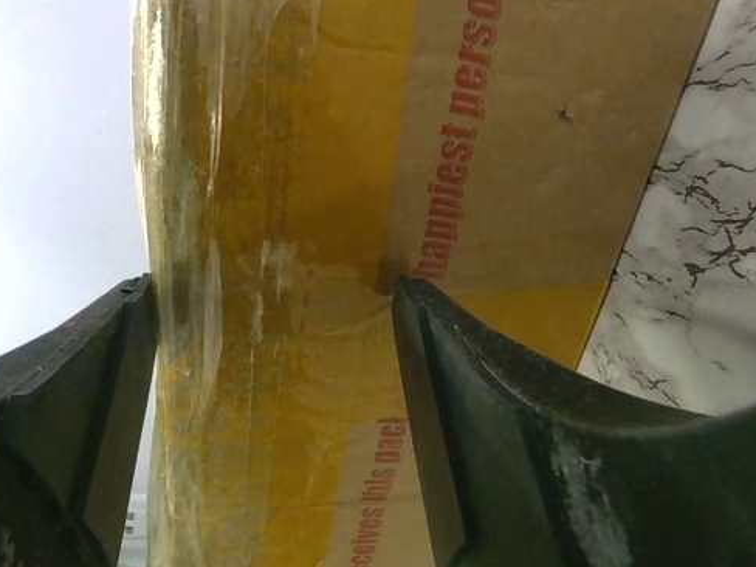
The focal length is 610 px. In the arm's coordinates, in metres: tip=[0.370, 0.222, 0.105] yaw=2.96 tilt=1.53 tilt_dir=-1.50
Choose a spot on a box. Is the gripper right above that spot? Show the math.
Box: pixel (415, 53)
Going straight down, the gripper lands at: (511, 302)
Gap right in the image ≈ 0.049 m, ignoring height (the point only appears left of the landing spot because of the viewpoint)
Gap up in the image ≈ 0.036 m
Image right, in the arm's axes = (cos(yaw), sin(yaw)) = (cos(2.96), sin(2.96)) = (-0.984, 0.181)
Image up, in the arm's axes = (-sin(yaw), cos(yaw)) = (-0.181, -0.984)
Move = gap right * image right + gap up * image up = 0.049 * (-0.984, 0.181) + 0.036 * (-0.181, -0.984) = (-0.055, -0.027) m
Goal = tip + move = (0.370, 0.222) + (-0.055, -0.027) = (0.315, 0.195) m
Length of the move = sqrt((-0.055)^2 + (-0.027)^2) = 0.061 m
Lined up (within 0.02 m)? 0.061 >= 0.02, so no
